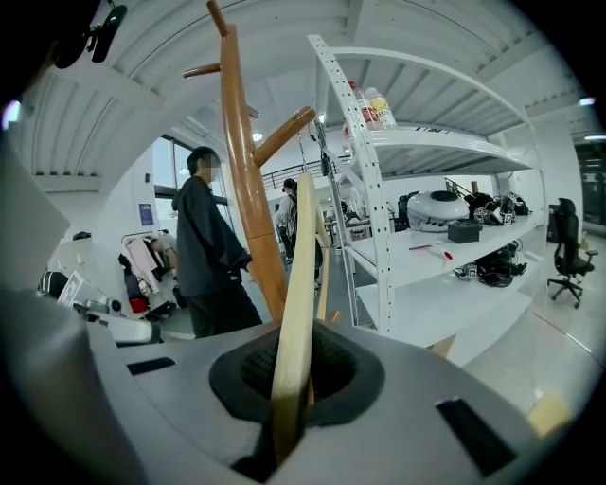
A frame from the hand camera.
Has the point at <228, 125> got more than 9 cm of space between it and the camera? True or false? True.
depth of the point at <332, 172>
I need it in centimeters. About 84.8 cm.
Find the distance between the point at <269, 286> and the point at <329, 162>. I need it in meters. About 0.896 m.
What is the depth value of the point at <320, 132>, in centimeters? About 79.1 cm.
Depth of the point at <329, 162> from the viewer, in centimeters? About 81.5 cm.
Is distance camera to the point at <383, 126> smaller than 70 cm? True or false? True.
